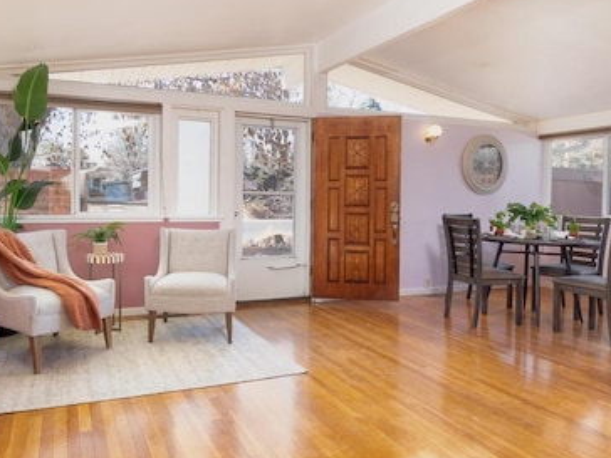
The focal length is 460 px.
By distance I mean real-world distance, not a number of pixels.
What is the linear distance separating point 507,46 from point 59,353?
4591mm

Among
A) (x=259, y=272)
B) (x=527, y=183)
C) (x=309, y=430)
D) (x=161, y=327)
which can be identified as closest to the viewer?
(x=309, y=430)

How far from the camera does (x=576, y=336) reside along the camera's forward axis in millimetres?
4126

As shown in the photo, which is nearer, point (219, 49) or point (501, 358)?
point (501, 358)

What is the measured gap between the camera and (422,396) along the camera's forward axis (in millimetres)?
2773

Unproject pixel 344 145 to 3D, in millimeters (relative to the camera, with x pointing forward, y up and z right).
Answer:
(5010, 910, 396)

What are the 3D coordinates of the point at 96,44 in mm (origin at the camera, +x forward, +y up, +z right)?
(3634, 1559, -1767)

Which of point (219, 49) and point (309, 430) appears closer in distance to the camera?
point (309, 430)

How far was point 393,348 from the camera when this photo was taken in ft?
11.9

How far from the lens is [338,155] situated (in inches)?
197

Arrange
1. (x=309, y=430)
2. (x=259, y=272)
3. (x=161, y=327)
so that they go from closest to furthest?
(x=309, y=430) < (x=161, y=327) < (x=259, y=272)

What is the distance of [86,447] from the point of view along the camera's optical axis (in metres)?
2.01

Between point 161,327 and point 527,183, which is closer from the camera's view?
point 161,327

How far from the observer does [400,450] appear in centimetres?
218

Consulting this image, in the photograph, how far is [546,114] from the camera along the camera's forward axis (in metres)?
6.13

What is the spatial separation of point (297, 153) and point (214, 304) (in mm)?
2245

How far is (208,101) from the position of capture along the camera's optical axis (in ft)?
14.6

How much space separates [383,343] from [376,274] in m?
1.41

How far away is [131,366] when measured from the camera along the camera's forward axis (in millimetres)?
2966

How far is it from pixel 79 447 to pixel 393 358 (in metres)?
2.12

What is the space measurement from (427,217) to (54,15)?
441 centimetres

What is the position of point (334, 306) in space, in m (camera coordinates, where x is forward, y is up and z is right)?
(4.96, -0.79, 0.27)

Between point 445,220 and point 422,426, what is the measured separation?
2.53 metres
